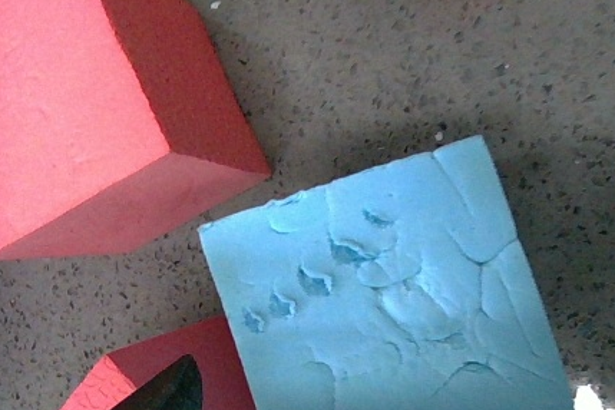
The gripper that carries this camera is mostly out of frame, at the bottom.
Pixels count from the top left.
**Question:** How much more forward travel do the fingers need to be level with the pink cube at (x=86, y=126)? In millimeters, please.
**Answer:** It's 45 millimeters.

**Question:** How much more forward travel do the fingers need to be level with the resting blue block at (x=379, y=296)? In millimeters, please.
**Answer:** It's 12 millimeters.

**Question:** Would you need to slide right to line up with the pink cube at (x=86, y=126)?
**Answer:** No

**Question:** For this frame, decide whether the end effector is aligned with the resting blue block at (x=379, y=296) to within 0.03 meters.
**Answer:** Yes

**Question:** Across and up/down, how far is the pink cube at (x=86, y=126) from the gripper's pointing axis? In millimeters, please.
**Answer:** Move 72 millimeters to the left and 36 millimeters up.

